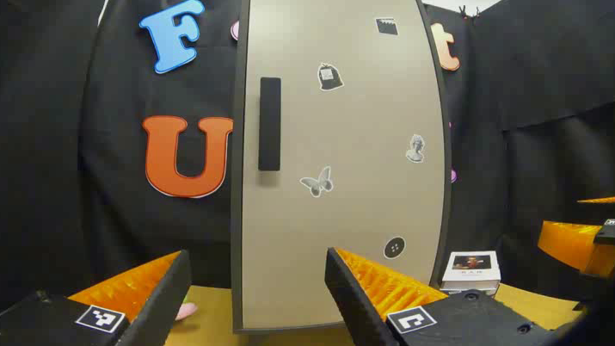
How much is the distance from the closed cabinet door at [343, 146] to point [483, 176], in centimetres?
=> 91.3 cm
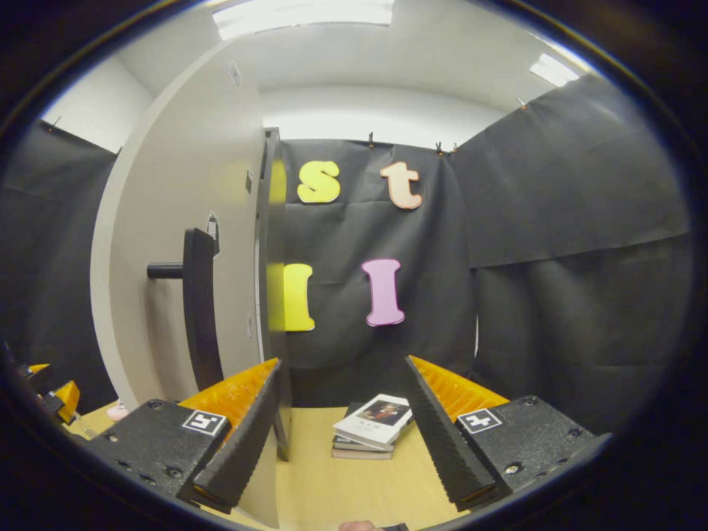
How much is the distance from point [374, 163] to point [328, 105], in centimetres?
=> 56.5 cm
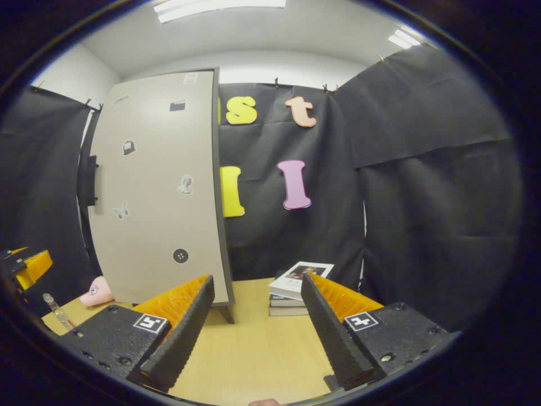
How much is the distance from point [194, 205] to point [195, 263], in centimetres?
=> 17.0 cm
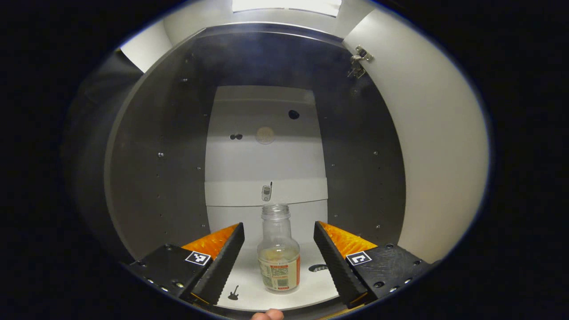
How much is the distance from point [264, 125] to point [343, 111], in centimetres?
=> 21.4 cm
